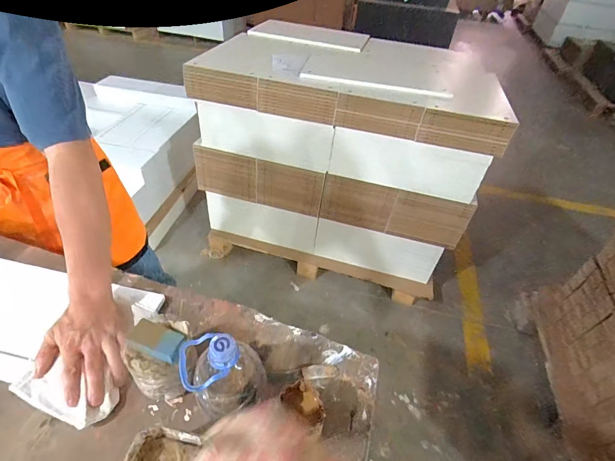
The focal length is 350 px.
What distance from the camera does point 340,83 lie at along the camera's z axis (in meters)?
1.276

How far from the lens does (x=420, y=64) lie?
151.4 cm

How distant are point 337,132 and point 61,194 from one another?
1.002 metres

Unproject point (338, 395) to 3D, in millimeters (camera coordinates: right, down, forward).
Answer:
(46, 247, 519)

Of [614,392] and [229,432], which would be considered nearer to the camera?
[229,432]

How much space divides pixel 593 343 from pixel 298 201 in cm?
129.6

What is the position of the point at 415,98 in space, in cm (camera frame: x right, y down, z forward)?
(38.6, -47.2, 124.1)

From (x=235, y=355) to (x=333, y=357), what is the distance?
198 millimetres

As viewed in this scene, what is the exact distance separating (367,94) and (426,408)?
125.9 cm

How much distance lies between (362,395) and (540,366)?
4.575 feet

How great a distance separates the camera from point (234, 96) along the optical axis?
135.7 cm

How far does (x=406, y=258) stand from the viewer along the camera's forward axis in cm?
162.5

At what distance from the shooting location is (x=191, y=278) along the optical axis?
5.991ft

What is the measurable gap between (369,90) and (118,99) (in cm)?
188.3

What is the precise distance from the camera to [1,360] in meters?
0.507

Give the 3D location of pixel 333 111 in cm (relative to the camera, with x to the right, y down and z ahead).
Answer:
(9.8, -43.7, 127.8)

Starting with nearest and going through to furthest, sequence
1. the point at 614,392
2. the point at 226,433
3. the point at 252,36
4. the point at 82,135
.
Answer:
the point at 226,433 < the point at 82,135 < the point at 614,392 < the point at 252,36

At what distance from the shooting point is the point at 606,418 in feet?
3.964

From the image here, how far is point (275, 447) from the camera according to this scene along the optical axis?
0.986 feet

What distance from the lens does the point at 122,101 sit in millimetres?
2329

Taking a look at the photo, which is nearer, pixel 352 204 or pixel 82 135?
pixel 82 135

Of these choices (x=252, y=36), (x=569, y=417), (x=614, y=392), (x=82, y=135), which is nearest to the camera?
(x=82, y=135)

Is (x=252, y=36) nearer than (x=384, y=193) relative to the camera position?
No
